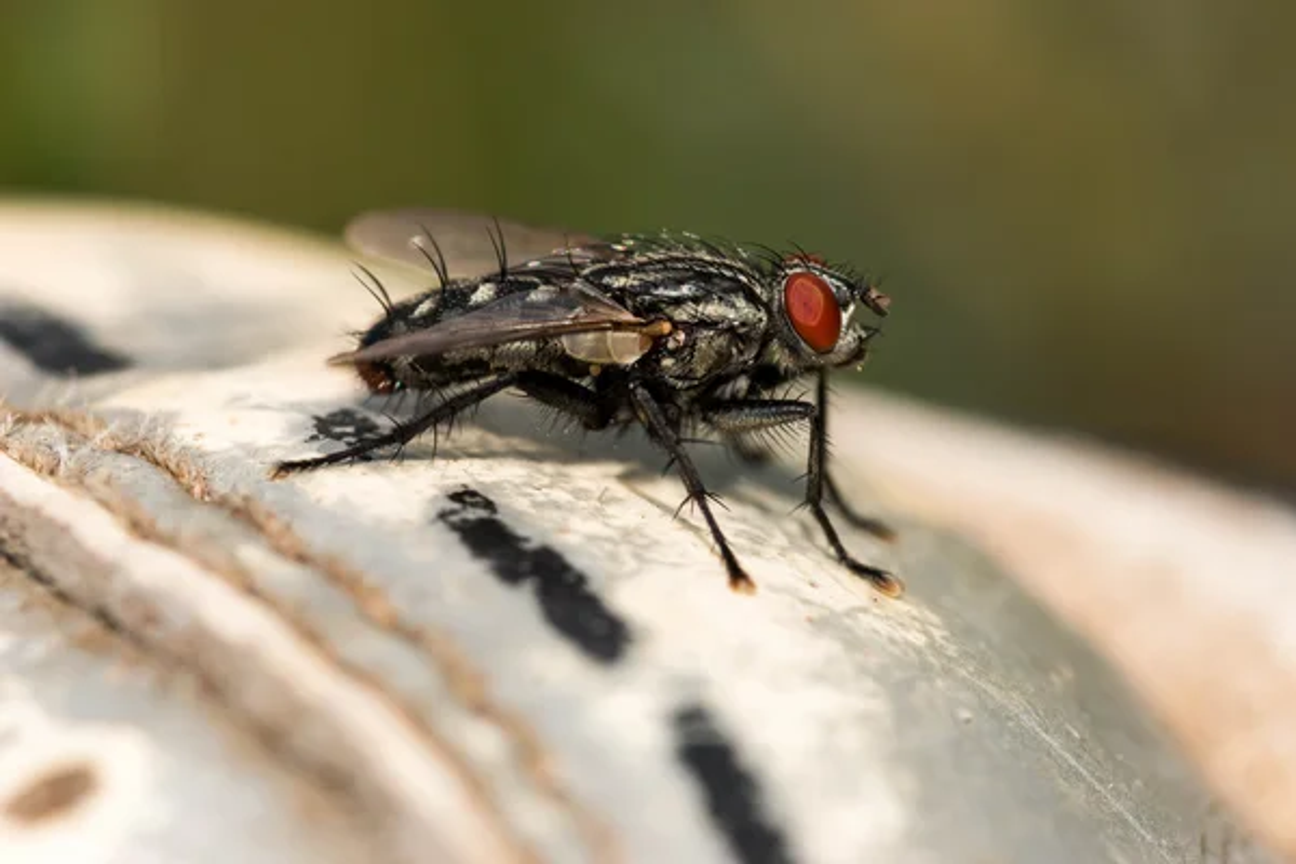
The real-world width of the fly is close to 0.4 centimetres.
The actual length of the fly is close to 1.0 centimetres.
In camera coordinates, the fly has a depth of 4.2 centimetres.
